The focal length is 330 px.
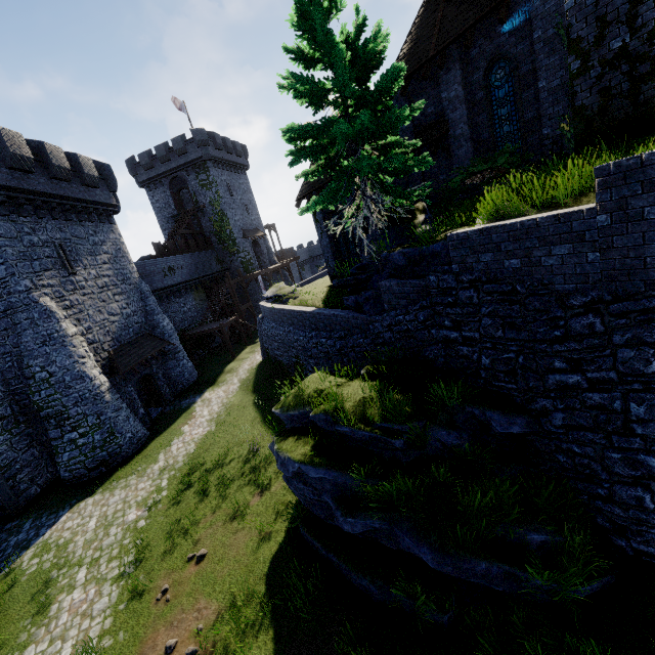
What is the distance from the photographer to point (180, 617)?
8406 millimetres

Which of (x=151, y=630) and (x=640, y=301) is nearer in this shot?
(x=640, y=301)

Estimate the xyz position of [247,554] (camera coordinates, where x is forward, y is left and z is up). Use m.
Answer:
(9.66, 2.37, -6.69)

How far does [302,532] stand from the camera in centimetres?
935

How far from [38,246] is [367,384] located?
730 inches

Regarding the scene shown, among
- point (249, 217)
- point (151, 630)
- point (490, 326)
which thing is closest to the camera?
point (490, 326)

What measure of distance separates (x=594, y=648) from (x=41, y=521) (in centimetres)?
1919

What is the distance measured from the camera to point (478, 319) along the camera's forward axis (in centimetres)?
778

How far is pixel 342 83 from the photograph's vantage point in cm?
919

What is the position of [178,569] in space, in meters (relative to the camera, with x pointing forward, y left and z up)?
(9.83, 4.47, -7.26)

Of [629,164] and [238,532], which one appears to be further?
[238,532]

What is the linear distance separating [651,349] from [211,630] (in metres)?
10.9

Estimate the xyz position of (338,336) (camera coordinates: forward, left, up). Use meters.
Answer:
(14.18, -0.47, -0.38)

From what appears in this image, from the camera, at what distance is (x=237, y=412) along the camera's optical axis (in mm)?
19047

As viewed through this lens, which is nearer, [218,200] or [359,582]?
[359,582]

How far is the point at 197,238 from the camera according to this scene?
126ft

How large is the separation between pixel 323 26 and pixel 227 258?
35.4 metres

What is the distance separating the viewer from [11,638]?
30.2 feet

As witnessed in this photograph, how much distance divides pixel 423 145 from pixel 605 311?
12992mm

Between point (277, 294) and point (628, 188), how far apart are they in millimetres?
20102

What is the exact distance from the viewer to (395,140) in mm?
10922

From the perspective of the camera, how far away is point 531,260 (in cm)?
647

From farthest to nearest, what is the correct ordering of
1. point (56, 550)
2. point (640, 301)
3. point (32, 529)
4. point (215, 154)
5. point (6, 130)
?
point (215, 154), point (6, 130), point (32, 529), point (56, 550), point (640, 301)
